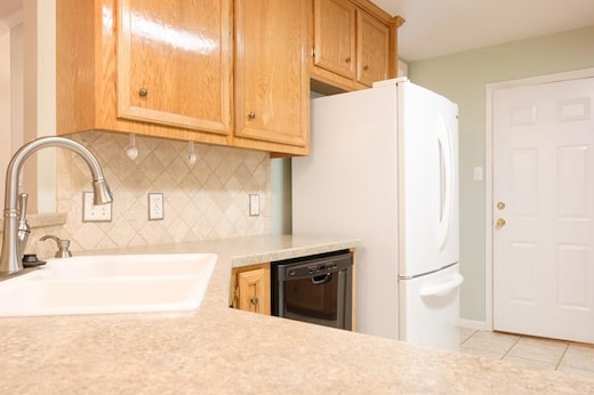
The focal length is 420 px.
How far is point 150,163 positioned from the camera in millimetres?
1949

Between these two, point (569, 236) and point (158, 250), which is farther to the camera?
point (569, 236)

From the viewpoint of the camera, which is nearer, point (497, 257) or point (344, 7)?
point (344, 7)

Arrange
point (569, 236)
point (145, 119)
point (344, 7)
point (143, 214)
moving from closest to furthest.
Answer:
1. point (145, 119)
2. point (143, 214)
3. point (344, 7)
4. point (569, 236)

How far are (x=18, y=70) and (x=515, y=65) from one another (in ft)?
12.5

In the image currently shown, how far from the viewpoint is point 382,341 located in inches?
24.3

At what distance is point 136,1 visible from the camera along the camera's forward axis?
59.4 inches

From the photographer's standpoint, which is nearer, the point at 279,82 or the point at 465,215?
the point at 279,82

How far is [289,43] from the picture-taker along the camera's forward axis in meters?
2.20

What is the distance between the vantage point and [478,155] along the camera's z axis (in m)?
3.65

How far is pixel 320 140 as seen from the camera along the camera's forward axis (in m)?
2.44

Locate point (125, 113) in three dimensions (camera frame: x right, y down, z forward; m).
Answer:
(-0.60, -0.29, 1.48)

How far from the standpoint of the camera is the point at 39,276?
3.70ft

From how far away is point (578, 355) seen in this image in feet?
9.83

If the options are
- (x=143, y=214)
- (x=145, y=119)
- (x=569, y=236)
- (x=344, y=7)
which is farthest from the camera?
(x=569, y=236)

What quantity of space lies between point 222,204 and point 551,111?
2752 millimetres

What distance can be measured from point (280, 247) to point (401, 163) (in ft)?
2.46

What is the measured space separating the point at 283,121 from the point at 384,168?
57cm

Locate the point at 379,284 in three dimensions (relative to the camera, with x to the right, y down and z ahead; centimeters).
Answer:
(43, 45, 216)

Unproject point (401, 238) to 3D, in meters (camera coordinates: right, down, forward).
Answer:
(0.53, 0.20, 2.10)

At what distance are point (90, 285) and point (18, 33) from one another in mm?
2868

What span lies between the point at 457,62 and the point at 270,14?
7.67ft

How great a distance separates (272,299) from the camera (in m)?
1.72
